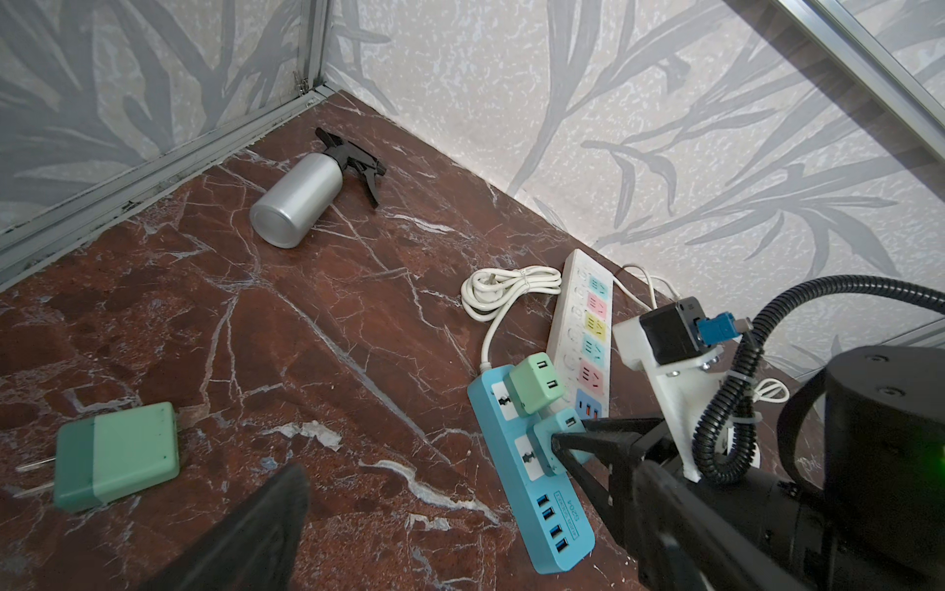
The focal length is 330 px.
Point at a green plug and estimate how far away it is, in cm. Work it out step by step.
Position in the image: (116, 450)
Endpoints: (85, 419), (108, 502)
Size in the image = sqrt((108 - 85)**2 + (502 - 419)**2) = 86 px
Physical size ~ 4.5 cm
Distance = focal length * physical size / size in the image = 330 * 4.5 / 86 = 17.3 cm
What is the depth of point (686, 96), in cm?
49.7
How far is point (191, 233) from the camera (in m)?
0.30
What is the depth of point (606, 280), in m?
0.54
